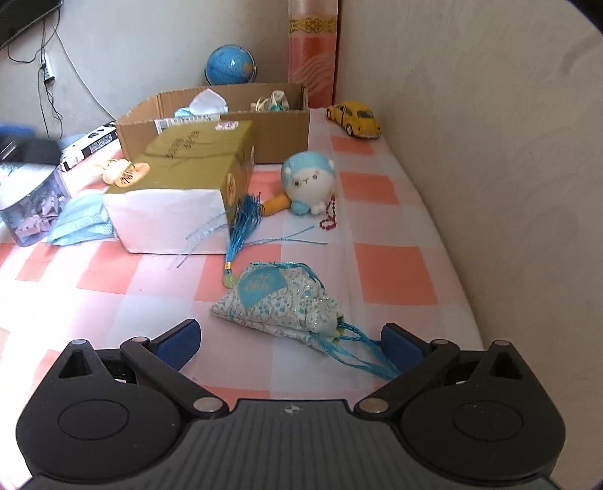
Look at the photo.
the round blue-and-white plush toy width, estimated:
42 mm
depth of the round blue-and-white plush toy:
216 mm
deeper of the blue face mask near (x=84, y=220) and the yellow toy car:
the yellow toy car
